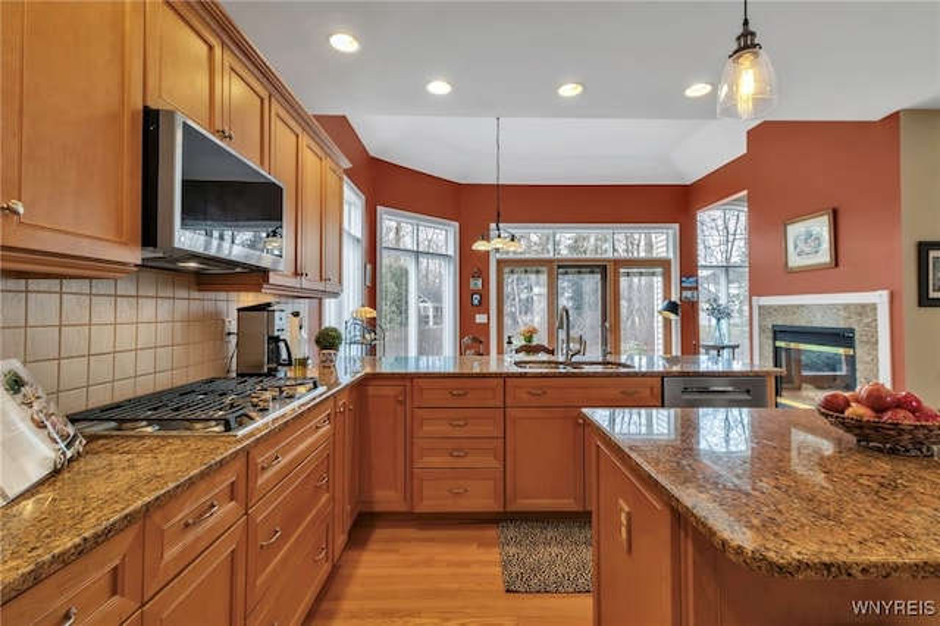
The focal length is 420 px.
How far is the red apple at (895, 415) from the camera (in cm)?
102.8
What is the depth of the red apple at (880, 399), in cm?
106.7
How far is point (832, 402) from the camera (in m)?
1.138
